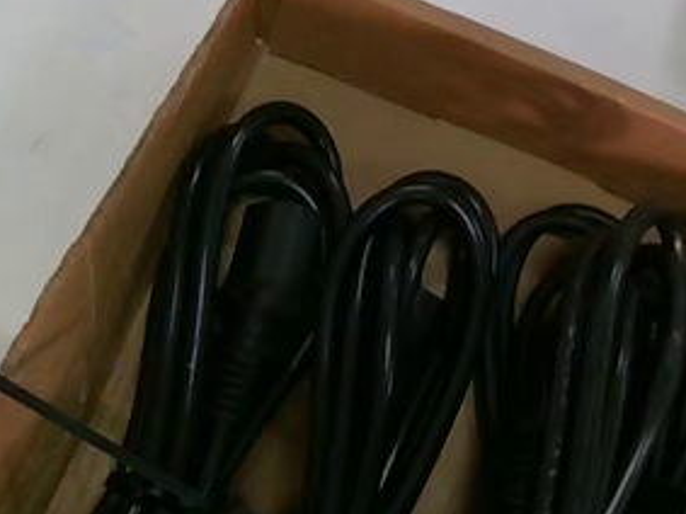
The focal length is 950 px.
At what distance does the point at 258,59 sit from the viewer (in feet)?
0.96

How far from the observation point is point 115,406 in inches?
10.45

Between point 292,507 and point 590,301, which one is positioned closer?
point 590,301

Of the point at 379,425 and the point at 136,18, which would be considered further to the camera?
the point at 136,18

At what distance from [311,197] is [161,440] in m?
0.07

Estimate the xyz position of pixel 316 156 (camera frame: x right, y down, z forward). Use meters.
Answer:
(-0.007, -0.028, 0.269)

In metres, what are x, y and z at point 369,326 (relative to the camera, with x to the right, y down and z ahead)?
(0.007, 0.017, 0.252)

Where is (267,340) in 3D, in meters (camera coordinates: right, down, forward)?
(-0.018, 0.021, 0.251)

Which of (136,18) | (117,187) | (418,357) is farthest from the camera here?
(136,18)

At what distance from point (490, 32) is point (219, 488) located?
135 mm

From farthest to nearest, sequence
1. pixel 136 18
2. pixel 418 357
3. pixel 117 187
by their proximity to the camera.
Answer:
pixel 136 18 > pixel 418 357 > pixel 117 187

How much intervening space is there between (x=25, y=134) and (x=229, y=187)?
0.209 ft

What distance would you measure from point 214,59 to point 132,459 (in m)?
0.10

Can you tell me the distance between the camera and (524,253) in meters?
0.29

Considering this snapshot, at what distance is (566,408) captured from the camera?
0.771 feet

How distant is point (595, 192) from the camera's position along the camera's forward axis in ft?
1.00

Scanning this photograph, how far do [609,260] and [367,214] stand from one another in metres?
0.07

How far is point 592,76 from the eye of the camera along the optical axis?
25.5 centimetres

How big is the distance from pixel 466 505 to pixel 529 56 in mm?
127

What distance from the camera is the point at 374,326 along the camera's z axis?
0.822 ft

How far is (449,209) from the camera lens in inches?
10.38

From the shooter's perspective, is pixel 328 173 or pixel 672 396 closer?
pixel 672 396

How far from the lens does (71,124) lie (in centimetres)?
28.3
